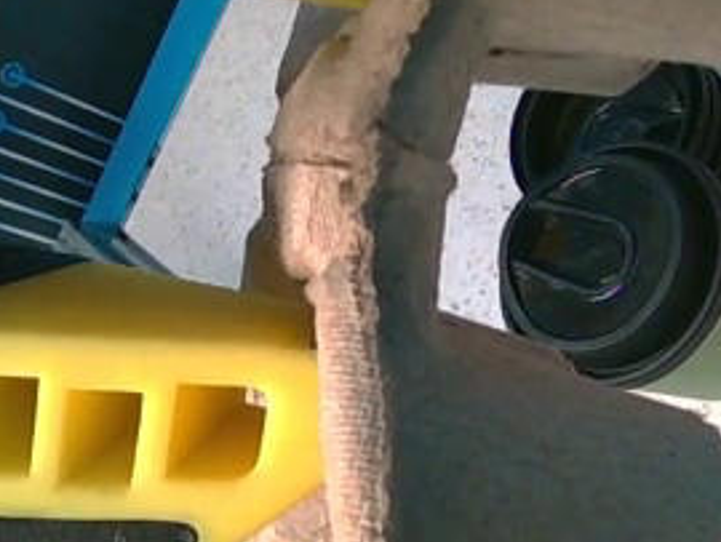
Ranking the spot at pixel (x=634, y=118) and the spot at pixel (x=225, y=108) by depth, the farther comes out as the spot at pixel (x=225, y=108).
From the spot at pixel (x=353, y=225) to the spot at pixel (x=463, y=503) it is 2.6 cm.
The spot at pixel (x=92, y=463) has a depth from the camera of 10.6 cm.
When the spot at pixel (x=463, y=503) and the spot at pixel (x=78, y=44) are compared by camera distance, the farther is the spot at pixel (x=78, y=44).
